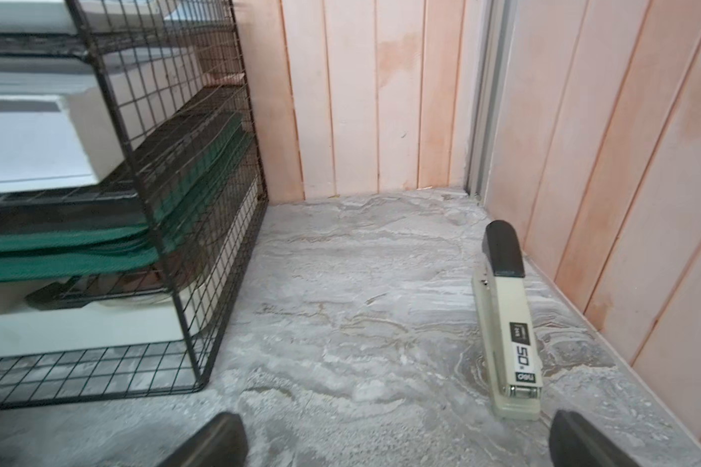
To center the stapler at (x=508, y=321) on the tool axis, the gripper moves 79 mm to the right and 76 mm down.
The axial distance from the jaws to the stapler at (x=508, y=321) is 137 mm.
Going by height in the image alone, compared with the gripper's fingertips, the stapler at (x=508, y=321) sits higher.
